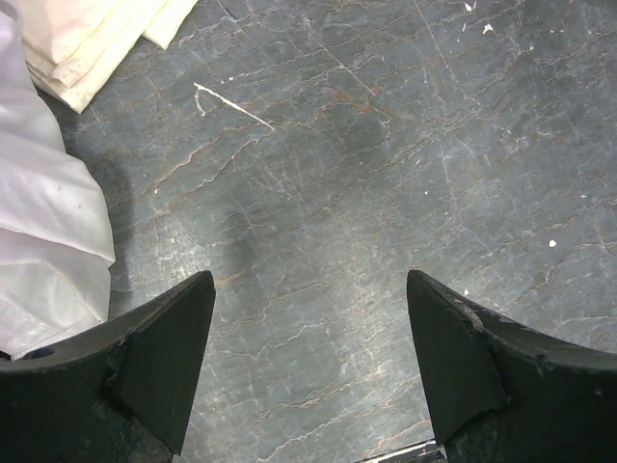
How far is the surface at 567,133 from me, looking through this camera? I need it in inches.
13.6

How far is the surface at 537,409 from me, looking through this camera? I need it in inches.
2.5

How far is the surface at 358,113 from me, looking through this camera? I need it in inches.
12.1

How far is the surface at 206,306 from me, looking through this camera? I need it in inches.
5.4

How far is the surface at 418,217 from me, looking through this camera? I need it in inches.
12.7

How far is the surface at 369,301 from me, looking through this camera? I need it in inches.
12.5

